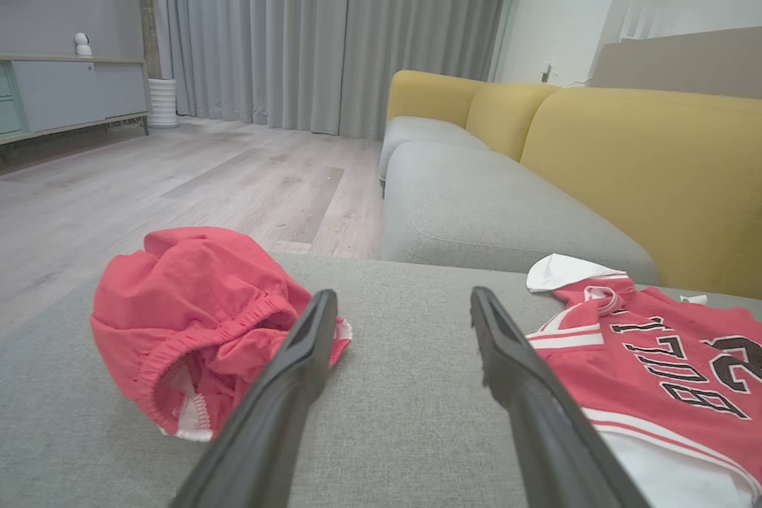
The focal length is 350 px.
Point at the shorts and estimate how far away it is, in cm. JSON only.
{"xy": [190, 304], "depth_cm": 22.1}
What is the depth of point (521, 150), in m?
1.671
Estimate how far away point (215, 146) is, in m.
2.443
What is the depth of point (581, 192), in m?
1.099
